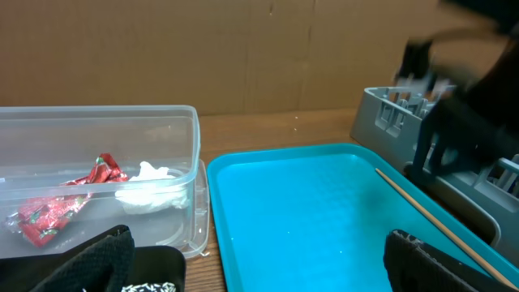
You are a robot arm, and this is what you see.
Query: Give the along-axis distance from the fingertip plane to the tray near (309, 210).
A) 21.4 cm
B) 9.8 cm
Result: A
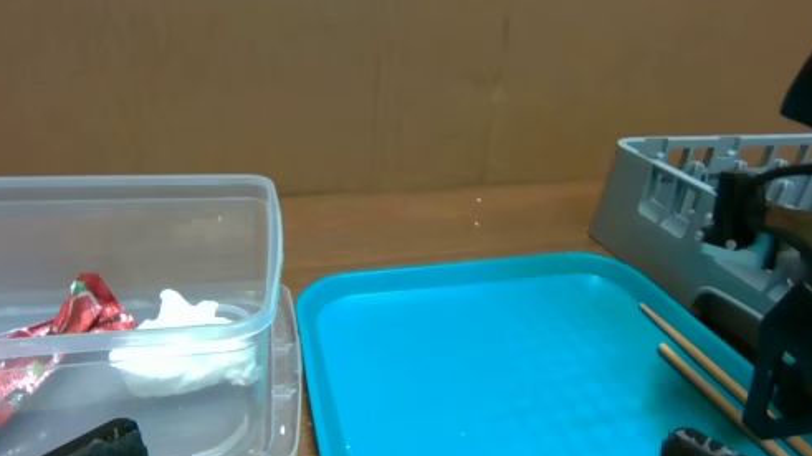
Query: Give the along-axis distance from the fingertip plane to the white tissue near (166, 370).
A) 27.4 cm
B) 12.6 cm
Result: B
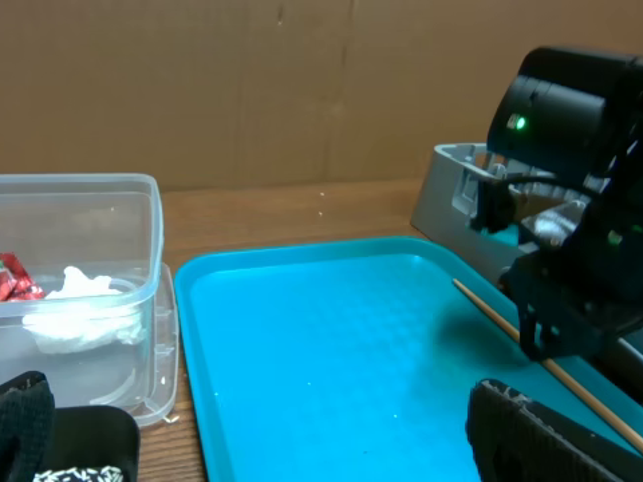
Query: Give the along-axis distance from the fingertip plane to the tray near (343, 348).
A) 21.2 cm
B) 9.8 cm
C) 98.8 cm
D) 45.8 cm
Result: A
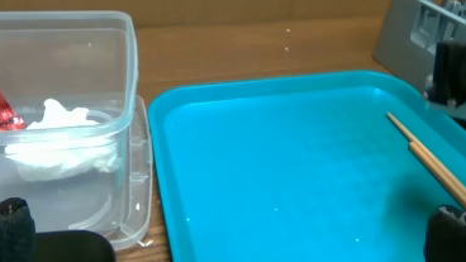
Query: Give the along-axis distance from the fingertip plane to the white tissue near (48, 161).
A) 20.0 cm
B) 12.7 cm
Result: B
